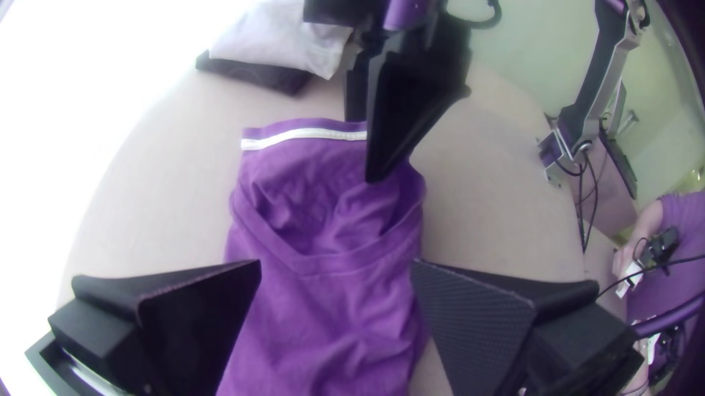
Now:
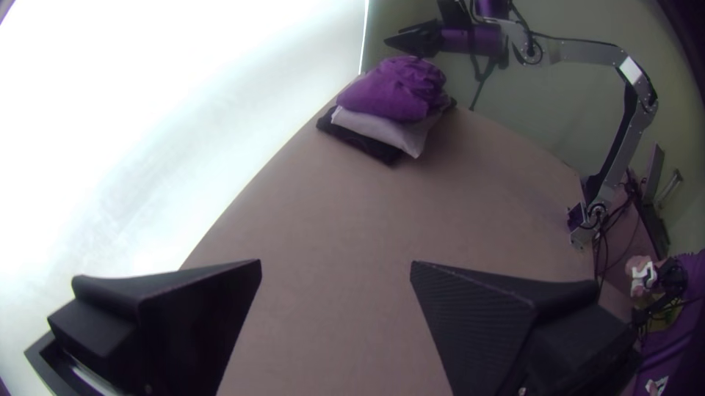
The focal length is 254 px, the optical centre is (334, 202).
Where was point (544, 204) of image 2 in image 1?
[509, 133]
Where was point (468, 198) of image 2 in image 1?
hidden
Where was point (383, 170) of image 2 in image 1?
[286, 103]
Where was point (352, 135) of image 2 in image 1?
[238, 65]
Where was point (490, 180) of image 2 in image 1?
hidden
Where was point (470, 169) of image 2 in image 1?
hidden
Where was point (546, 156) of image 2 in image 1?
[500, 80]
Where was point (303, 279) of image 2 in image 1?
hidden
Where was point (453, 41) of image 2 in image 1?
out of view
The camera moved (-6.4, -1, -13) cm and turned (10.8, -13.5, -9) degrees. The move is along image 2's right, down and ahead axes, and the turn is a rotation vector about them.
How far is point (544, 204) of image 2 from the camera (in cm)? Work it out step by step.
Match in image 1: (509, 133)
Lens distortion: too large to triangulate
Depth by eye ≈ 42.7 cm
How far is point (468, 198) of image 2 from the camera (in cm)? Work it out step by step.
Match in image 1: hidden, so can't triangulate
Depth by eye ≈ 42.4 cm
